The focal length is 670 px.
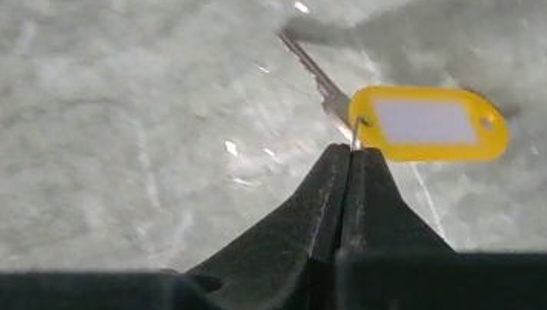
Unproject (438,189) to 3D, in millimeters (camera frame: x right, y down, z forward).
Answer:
(51, 11, 202)

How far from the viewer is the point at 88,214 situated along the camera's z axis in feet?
0.86

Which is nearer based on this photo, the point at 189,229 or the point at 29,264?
the point at 189,229

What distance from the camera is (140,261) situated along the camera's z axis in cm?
26.5

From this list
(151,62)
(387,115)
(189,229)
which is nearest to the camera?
(387,115)

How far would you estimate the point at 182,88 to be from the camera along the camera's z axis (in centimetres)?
21.9

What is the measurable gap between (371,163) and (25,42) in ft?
0.50

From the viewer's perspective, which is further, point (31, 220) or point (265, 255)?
point (31, 220)

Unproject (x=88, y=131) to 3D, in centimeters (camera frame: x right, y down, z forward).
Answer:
(-6.2, -0.9, 24.2)

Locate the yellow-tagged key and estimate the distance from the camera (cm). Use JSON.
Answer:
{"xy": [429, 126], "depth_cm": 16.9}

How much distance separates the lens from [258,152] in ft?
0.72

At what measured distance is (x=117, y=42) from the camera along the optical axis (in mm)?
219

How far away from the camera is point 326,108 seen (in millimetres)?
202

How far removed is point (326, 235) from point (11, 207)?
21.2 centimetres

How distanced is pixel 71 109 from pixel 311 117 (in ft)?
0.28

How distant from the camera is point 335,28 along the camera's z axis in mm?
188

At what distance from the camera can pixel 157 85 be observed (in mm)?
222

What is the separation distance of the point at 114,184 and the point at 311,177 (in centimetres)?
14.3
